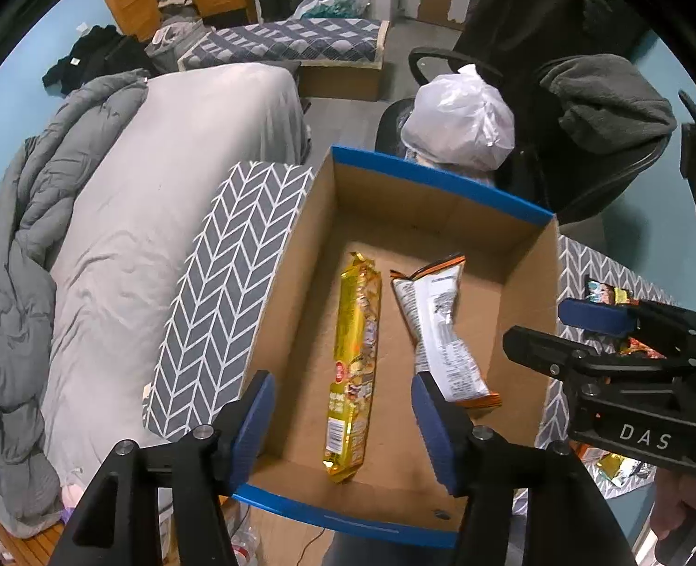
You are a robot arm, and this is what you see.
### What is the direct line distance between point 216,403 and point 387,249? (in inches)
9.8 in

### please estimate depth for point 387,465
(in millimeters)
244 mm

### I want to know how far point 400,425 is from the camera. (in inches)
10.1 in

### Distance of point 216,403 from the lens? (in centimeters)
26.1 cm

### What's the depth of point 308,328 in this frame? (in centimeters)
28.7 cm

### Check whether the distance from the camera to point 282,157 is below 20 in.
no

